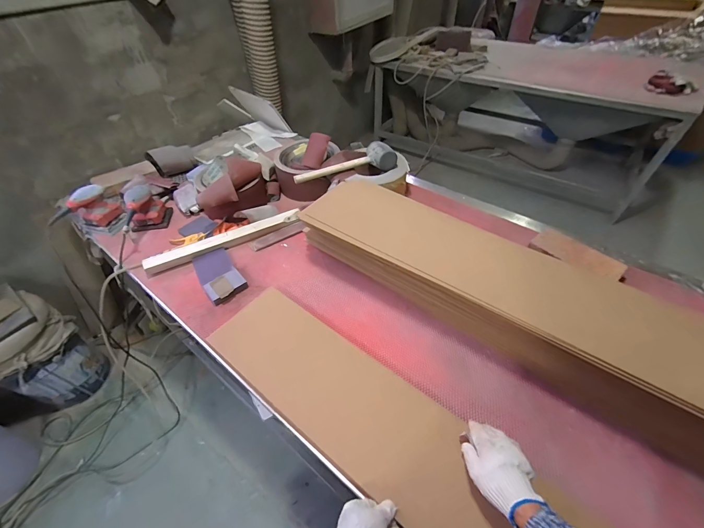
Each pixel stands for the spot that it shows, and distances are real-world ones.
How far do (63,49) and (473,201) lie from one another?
1.647 meters

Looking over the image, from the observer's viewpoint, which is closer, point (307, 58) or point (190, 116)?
point (190, 116)

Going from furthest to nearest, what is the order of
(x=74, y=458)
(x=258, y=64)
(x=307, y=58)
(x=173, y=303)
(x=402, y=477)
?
(x=307, y=58) > (x=258, y=64) > (x=74, y=458) > (x=173, y=303) > (x=402, y=477)

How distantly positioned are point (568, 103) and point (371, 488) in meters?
2.579

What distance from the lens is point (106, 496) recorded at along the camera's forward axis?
1.163 meters

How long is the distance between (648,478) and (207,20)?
7.308ft

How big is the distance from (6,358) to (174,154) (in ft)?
3.257

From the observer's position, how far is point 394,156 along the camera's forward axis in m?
1.047

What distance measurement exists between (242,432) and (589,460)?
1299 mm

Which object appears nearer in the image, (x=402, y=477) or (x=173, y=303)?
(x=402, y=477)

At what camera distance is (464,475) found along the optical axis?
20.87 inches

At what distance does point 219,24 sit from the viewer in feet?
5.166

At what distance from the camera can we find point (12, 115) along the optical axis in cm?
118.4

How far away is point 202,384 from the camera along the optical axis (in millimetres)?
1512

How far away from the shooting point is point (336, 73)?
7.632 ft

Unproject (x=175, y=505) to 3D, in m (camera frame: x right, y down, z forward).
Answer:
(-0.693, 0.949, 1.219)

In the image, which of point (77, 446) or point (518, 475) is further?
point (77, 446)

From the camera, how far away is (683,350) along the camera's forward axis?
60.5cm

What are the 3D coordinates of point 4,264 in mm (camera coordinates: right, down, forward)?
(-1469, 3, 1314)

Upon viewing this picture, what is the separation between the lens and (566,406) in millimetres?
642

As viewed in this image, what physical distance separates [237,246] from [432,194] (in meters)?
0.711

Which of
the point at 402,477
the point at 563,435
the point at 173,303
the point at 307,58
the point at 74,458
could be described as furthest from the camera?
the point at 307,58

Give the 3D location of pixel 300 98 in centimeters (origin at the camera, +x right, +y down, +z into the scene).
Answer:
(-38.4, -122.4, 229.6)
